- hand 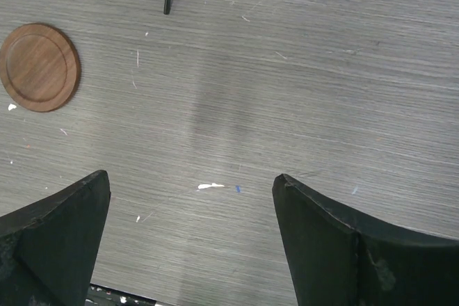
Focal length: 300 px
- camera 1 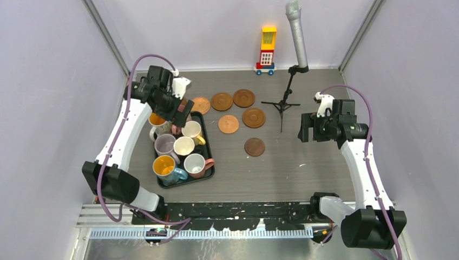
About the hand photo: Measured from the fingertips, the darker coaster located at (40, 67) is 24.6 centimetres away.
